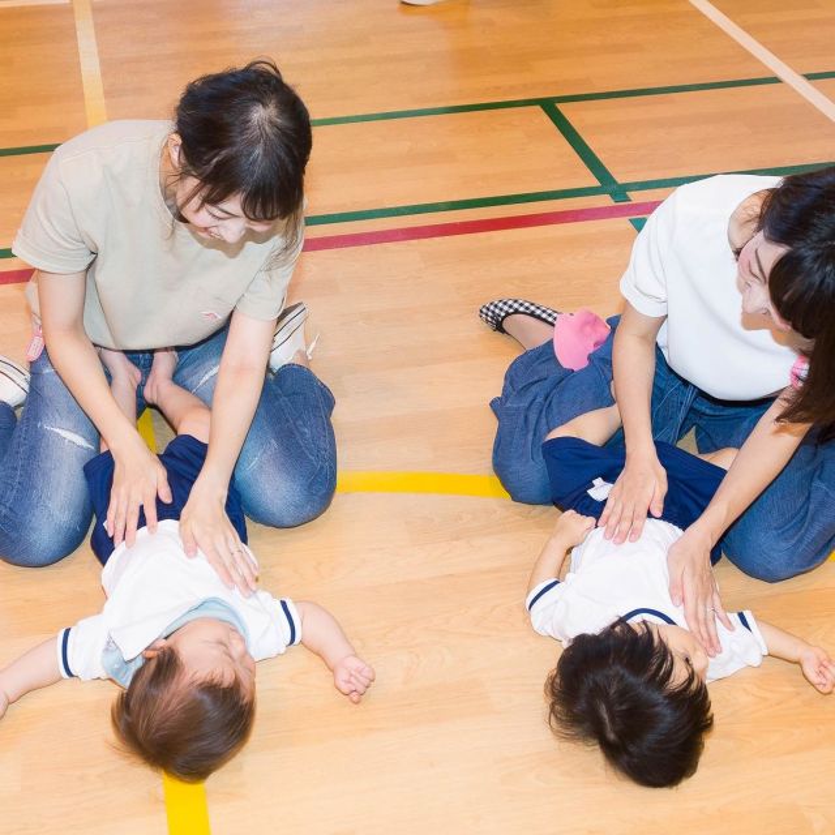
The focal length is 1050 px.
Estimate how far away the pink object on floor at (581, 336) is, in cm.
242.2
